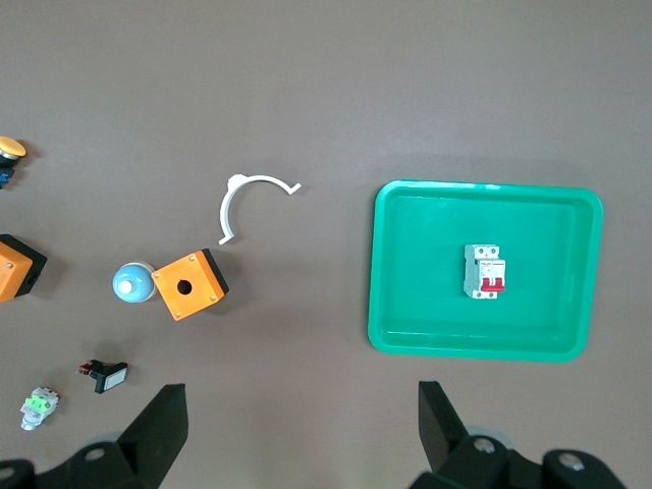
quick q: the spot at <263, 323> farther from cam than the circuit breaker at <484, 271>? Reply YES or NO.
YES
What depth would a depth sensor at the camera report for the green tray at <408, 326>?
roughly 621 mm
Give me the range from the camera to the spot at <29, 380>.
roughly 653 mm
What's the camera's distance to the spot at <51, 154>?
roughly 603 mm
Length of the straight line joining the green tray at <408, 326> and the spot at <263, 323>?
roughly 229 mm
